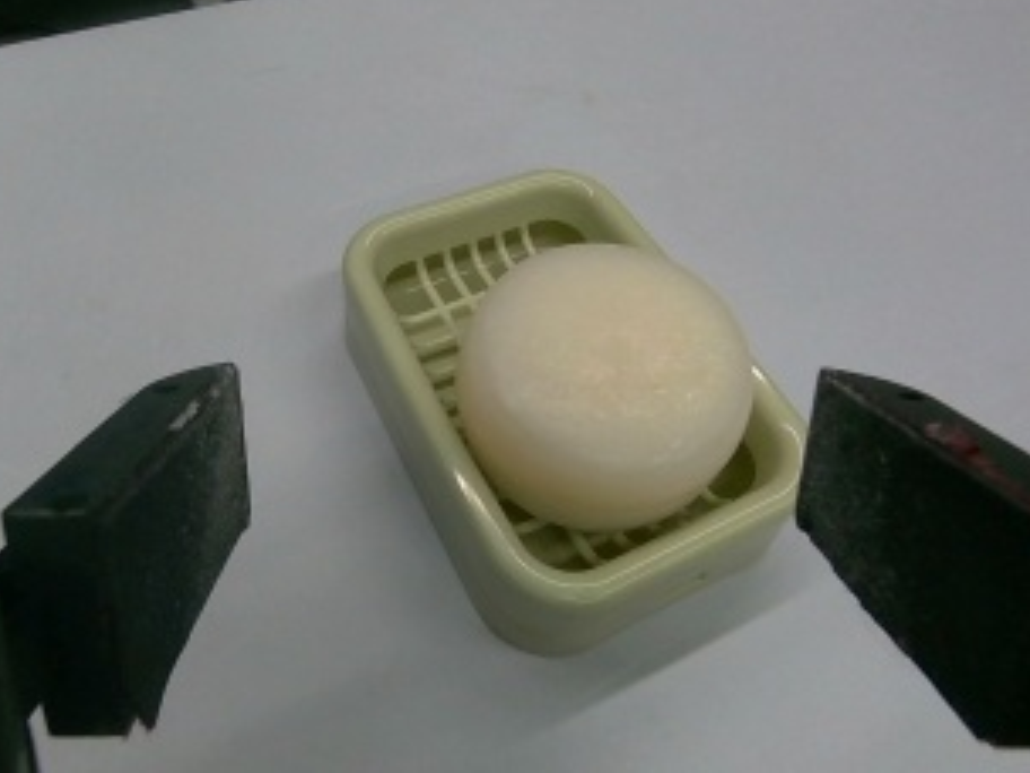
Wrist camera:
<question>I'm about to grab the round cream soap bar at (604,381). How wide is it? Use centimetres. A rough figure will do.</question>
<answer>Approximately 6 centimeters.</answer>
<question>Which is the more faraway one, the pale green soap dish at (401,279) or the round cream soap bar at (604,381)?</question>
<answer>The pale green soap dish.</answer>
